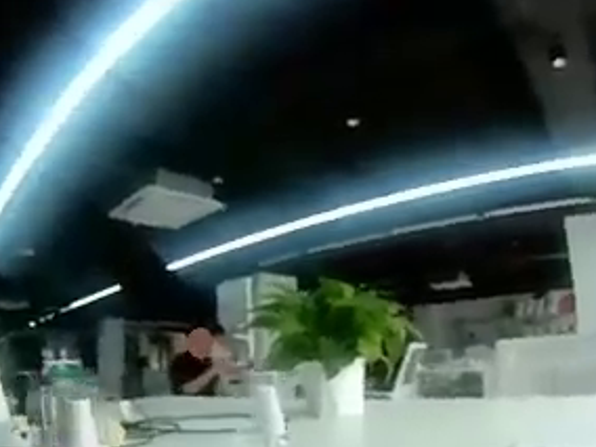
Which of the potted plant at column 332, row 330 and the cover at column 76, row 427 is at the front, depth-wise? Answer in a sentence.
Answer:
The cover is closer to the camera.
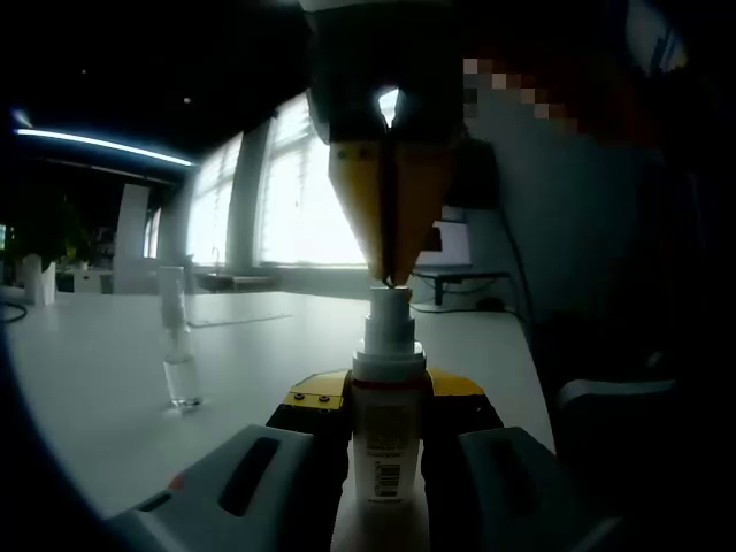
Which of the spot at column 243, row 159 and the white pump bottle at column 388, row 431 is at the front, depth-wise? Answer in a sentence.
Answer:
The white pump bottle at column 388, row 431 is closer to the camera.
